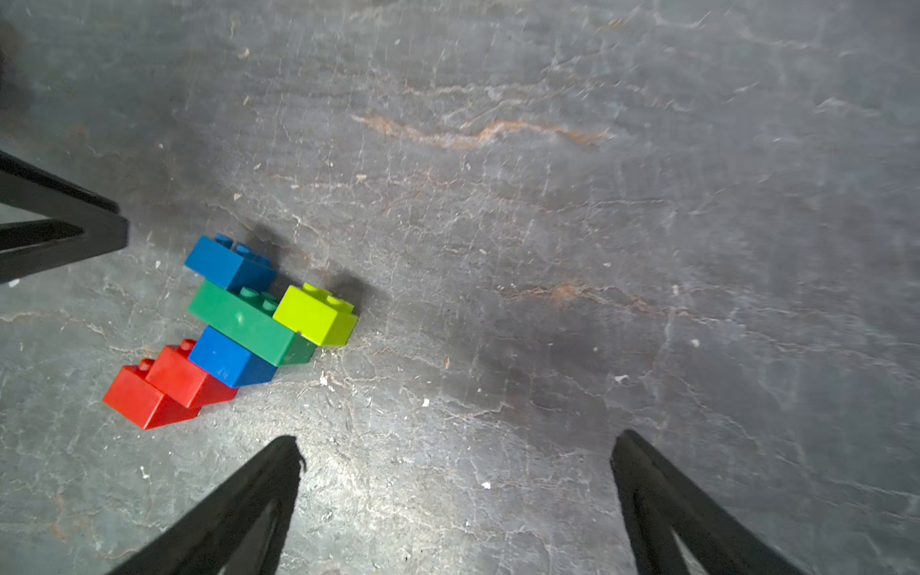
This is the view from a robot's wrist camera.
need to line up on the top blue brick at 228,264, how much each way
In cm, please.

Left by 12.9 cm, up by 1.3 cm.

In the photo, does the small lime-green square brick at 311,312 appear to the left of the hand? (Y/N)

Y.

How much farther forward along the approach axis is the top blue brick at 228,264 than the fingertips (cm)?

10.3 cm.

